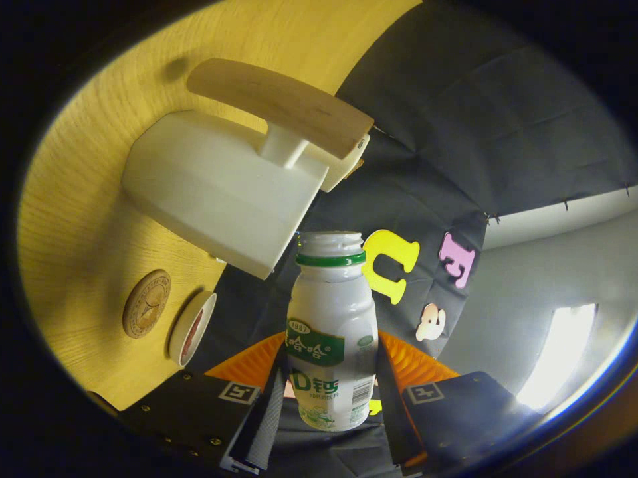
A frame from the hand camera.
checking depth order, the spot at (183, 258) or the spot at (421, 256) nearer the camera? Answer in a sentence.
Looking at the spot at (183, 258) and the spot at (421, 256), the camera sits closer to the spot at (183, 258).
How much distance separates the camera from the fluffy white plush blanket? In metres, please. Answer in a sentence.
I can't answer that: there isn't a fluffy white plush blanket in the photo.
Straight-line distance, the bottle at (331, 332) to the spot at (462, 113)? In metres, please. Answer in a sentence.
The direct distance between the bottle at (331, 332) and the spot at (462, 113) works out to 1.39 m.
